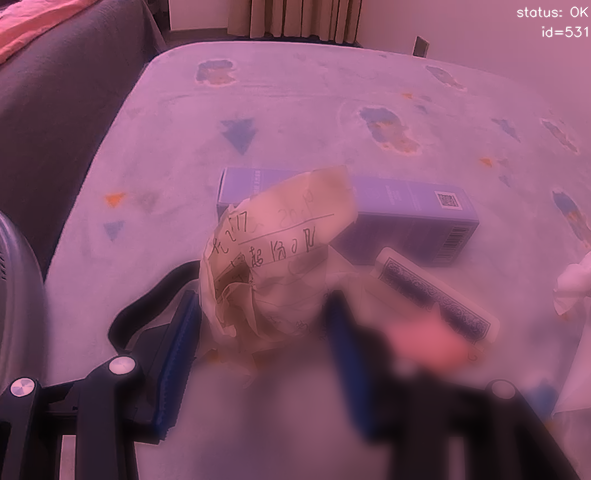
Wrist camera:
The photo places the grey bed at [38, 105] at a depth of 0.40 metres.
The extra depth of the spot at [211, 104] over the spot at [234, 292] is 0.20 metres.
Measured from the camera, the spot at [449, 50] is 0.93 metres away.
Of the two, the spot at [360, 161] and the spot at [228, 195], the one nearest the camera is the spot at [228, 195].
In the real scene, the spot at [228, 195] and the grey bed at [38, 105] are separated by 0.47 metres, point to point.
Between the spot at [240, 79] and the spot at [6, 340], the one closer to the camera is the spot at [6, 340].
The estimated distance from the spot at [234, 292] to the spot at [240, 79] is 0.32 metres.
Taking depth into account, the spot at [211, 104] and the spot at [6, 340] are 0.27 metres apart.
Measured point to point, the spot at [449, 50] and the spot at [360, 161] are 0.98 metres apart.
